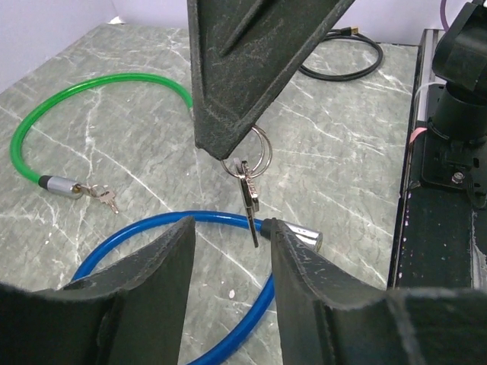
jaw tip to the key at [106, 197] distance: 30.8 cm
